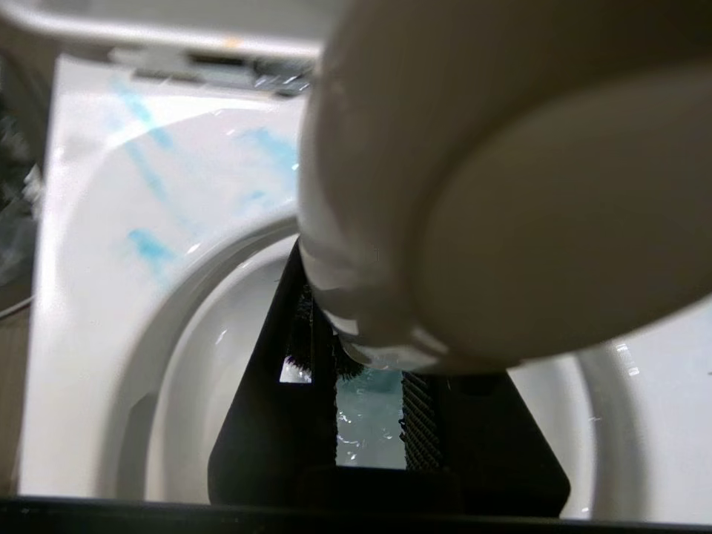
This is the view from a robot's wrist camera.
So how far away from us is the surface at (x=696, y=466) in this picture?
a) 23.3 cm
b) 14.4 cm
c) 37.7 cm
a
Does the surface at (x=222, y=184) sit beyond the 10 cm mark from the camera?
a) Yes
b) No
a
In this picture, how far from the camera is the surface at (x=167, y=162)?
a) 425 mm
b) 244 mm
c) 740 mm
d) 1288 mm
b
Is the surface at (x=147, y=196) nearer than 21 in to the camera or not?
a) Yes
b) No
a
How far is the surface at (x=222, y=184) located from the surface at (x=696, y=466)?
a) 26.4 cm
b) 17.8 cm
a
